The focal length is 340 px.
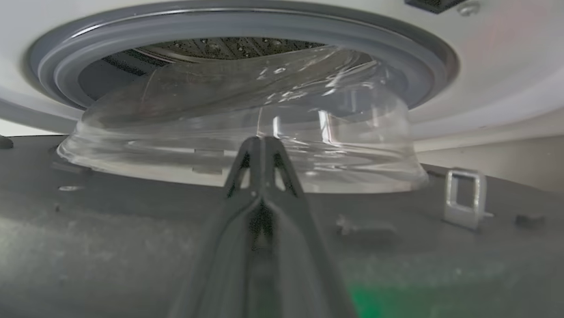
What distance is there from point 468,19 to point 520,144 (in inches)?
18.77

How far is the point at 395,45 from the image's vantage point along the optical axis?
19.6cm

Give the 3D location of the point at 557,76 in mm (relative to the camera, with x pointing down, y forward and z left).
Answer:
(-58, 242, -193)

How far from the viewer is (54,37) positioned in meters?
0.181

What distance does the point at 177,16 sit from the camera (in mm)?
164

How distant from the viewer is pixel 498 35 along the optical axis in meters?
0.186

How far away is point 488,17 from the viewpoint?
16.5cm

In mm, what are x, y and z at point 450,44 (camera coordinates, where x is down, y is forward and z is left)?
(-68, 202, -100)

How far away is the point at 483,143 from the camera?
1.894ft

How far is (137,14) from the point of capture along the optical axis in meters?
0.161

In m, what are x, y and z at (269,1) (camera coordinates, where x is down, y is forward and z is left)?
(-0.077, 0.159, 0.006)

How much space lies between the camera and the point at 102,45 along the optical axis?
7.31 inches

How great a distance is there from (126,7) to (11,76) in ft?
0.512

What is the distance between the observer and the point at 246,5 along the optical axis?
16.0cm
